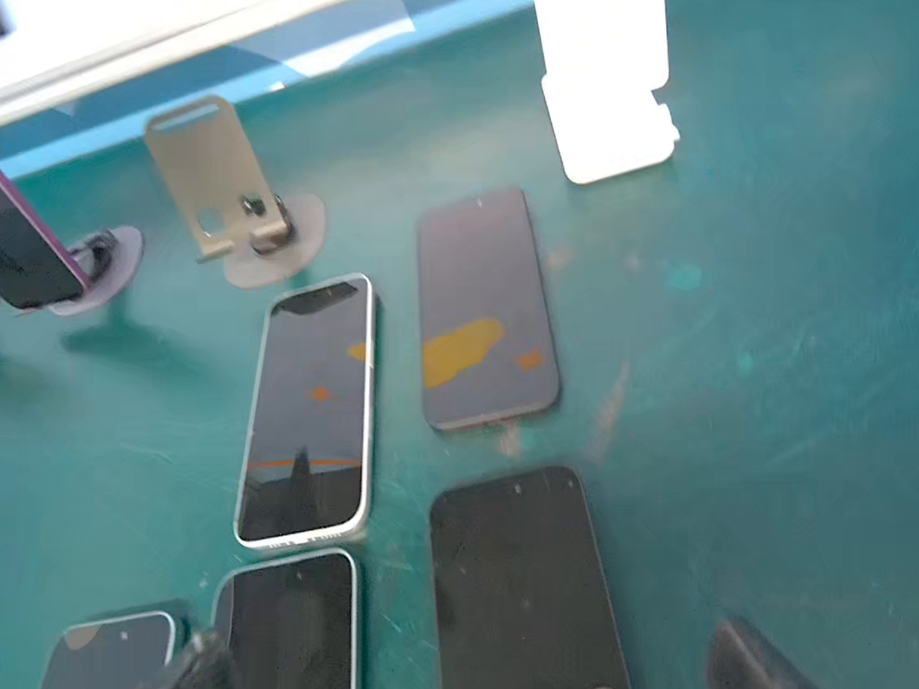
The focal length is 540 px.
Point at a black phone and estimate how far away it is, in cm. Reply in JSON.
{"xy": [519, 594], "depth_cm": 21.9}
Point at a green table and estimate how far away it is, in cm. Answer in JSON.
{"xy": [896, 400], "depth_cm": 22.4}
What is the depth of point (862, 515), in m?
0.206
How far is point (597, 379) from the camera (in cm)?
26.7
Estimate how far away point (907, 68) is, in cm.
31.6
